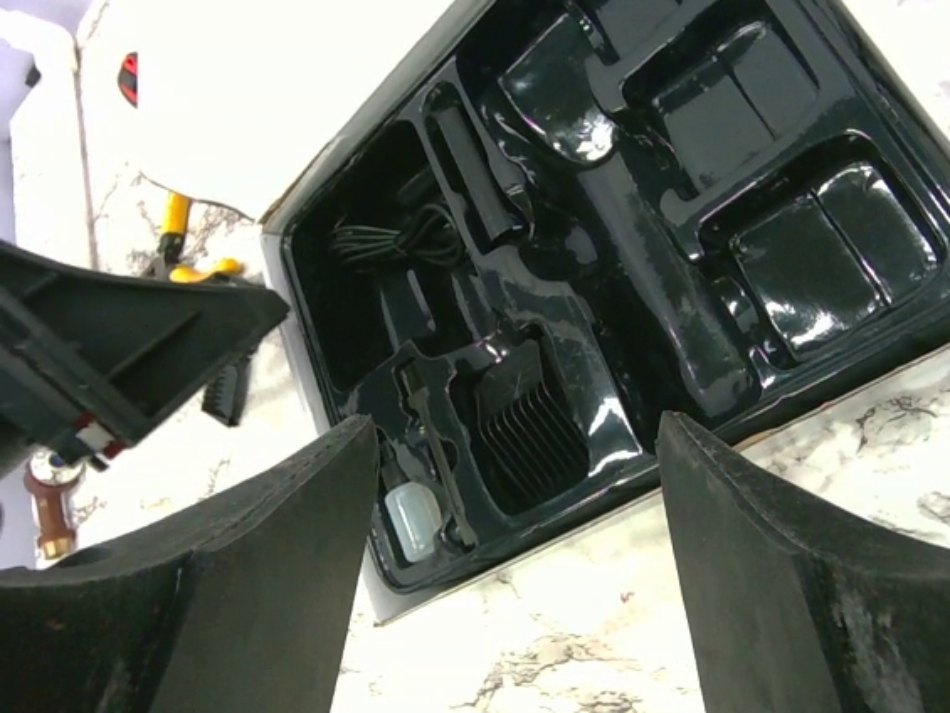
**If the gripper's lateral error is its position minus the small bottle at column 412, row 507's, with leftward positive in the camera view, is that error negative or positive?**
negative

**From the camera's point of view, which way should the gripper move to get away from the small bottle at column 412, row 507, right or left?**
right

